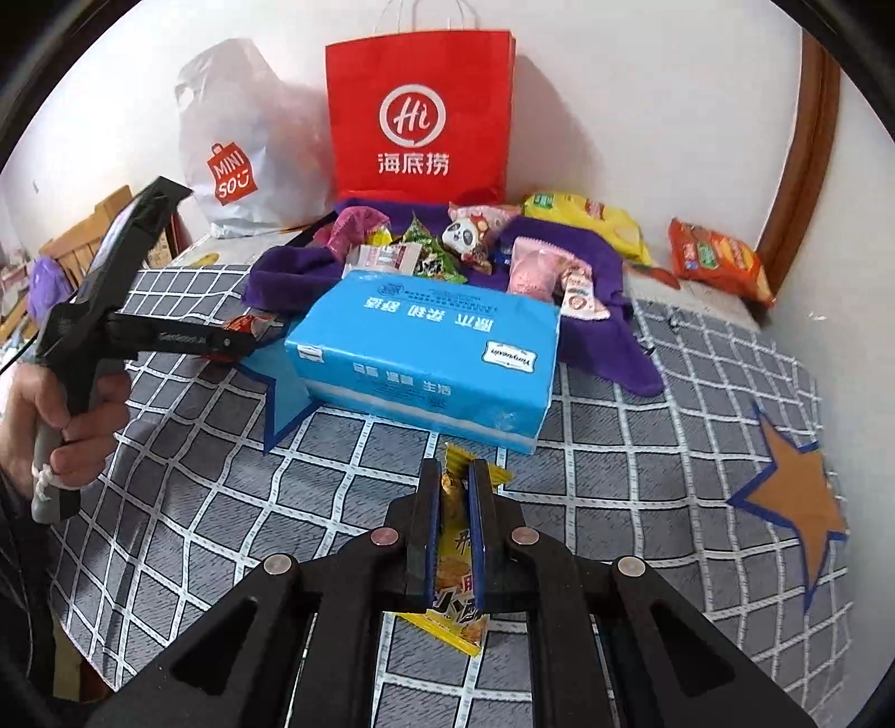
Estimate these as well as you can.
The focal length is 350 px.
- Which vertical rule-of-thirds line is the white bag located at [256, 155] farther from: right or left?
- Right
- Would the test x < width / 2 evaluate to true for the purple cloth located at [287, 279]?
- Yes
